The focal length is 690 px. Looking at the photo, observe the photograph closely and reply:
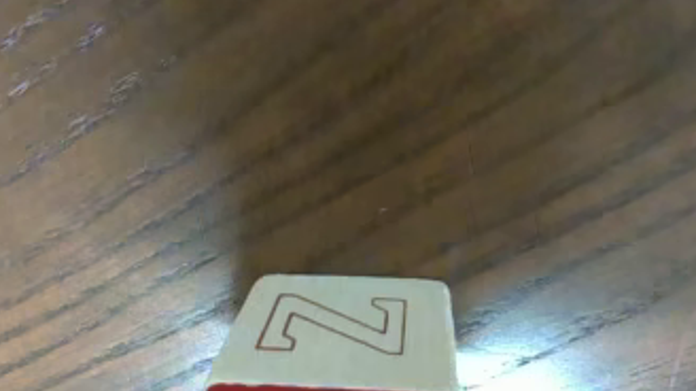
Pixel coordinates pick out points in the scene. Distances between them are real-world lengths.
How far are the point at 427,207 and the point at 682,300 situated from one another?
40mm

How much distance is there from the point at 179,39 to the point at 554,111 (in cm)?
5.3

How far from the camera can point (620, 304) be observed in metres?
0.103

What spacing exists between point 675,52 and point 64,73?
8.5 centimetres

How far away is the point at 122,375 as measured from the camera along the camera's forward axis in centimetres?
11.5

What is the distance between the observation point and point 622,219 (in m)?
0.099

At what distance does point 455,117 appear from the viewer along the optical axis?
0.318 ft

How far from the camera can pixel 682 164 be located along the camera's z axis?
0.315ft

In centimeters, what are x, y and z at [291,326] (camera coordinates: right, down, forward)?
(-0.8, 1.8, 9.2)

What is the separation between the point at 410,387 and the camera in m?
0.080

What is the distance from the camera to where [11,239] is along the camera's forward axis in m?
0.109

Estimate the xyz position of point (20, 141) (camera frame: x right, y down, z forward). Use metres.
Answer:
(-0.050, -0.008, 0.104)

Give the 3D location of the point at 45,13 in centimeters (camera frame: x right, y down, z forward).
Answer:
(-4.3, -2.6, 9.8)

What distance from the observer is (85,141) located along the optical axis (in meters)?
0.103

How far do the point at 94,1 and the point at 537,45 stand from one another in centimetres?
6.2

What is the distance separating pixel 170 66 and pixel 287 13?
0.061 feet

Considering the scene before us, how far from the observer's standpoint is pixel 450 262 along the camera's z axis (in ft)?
0.339
